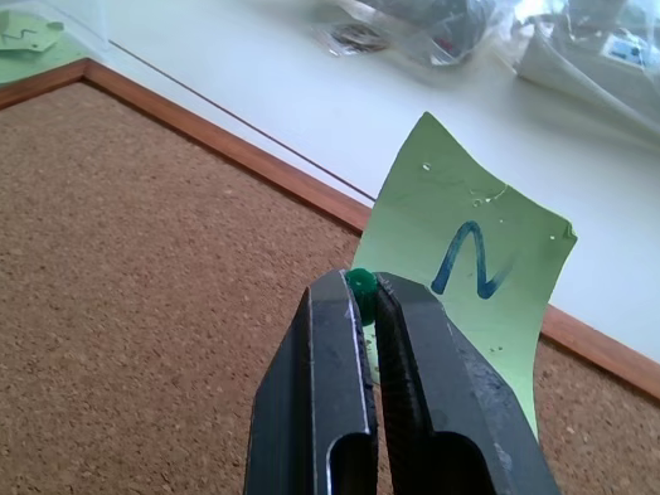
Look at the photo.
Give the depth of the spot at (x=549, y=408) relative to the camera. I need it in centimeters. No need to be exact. I'd estimate 18 centimeters.
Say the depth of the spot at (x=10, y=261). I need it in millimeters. It's 195 millimeters away.
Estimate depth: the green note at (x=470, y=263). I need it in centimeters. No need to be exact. The depth is 12 centimeters.
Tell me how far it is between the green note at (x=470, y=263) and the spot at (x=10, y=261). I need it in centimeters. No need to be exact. That's roughly 18 centimeters.
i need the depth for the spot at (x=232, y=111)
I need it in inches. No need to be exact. Roughly 12 inches.
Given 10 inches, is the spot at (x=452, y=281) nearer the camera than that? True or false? True
